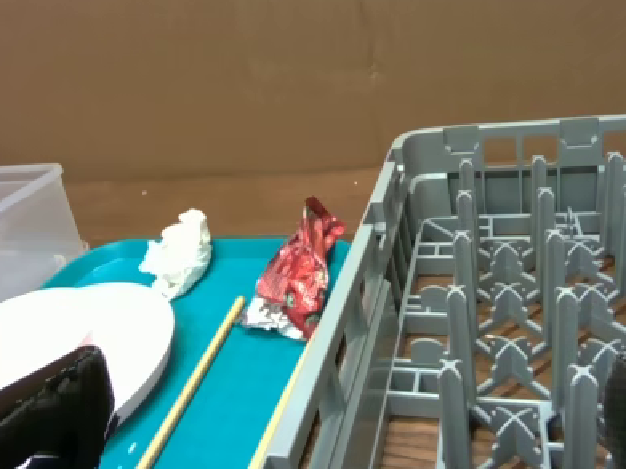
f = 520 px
Operator: To aim at the teal tray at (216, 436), where should the TCP go, across and up or down? (in centimeters)
Robot: left by 8.5 cm and down by 19.9 cm
Operator: How much does the wrist need to advance for the fingertips to be even with the teal tray? (in centimeters)
Robot: 15.1 cm
